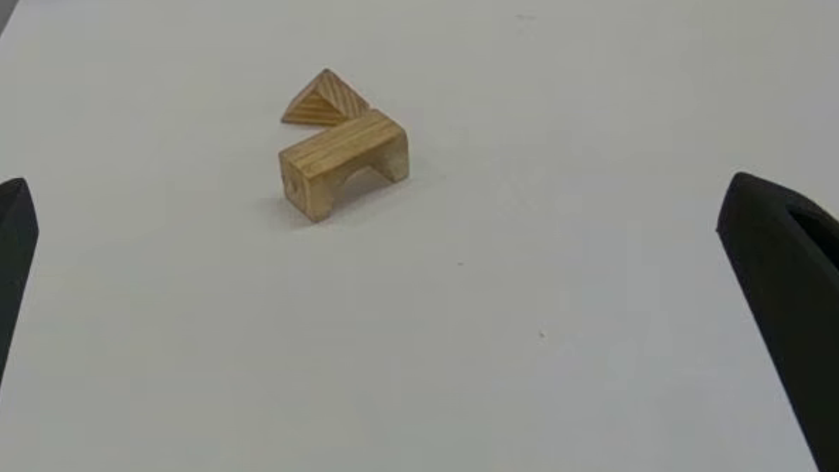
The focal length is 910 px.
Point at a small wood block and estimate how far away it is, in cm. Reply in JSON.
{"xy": [358, 144], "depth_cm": 44.9}
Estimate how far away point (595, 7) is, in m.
0.593
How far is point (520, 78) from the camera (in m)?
0.540
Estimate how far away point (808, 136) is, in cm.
46.7
